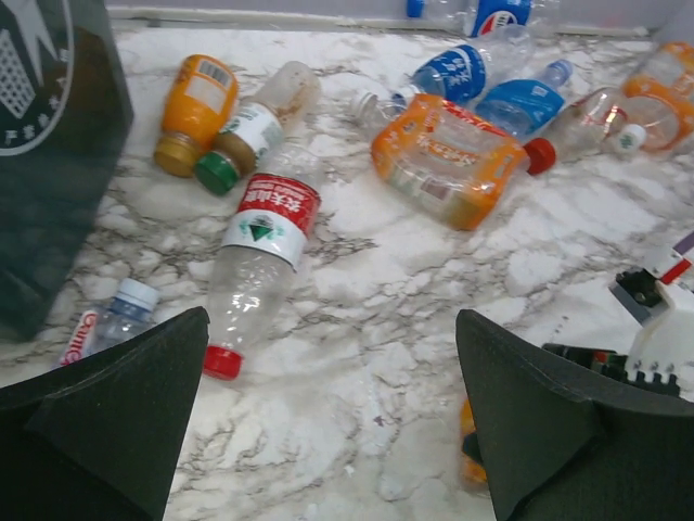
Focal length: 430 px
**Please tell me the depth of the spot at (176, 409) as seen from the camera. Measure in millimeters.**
approx. 122mm

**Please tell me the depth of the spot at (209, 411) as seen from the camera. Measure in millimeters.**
approx. 345mm

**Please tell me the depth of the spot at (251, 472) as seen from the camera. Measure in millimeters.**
approx. 331mm

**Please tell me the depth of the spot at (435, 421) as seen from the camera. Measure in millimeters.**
approx. 371mm

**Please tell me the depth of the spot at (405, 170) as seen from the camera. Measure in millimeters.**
approx. 426mm

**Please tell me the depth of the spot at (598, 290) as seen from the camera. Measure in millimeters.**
approx. 459mm

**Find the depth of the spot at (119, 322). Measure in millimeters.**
approx. 324mm

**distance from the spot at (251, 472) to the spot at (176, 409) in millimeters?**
approx. 242mm

